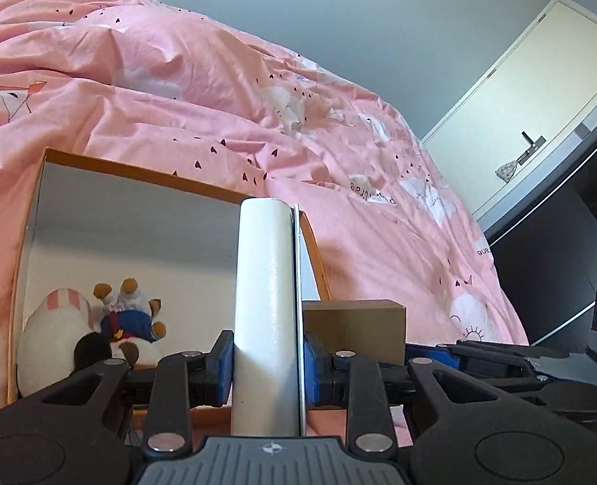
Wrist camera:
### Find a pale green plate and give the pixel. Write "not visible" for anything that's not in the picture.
not visible

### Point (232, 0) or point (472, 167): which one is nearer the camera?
point (232, 0)

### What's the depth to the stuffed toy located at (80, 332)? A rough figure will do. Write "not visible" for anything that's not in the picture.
22 centimetres

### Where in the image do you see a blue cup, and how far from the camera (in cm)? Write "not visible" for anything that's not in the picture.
not visible

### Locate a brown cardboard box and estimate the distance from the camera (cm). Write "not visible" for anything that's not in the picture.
(358, 317), 20 centimetres

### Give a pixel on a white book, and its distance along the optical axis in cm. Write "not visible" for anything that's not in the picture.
(265, 298), 14 centimetres

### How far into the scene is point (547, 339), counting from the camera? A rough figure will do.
164 centimetres

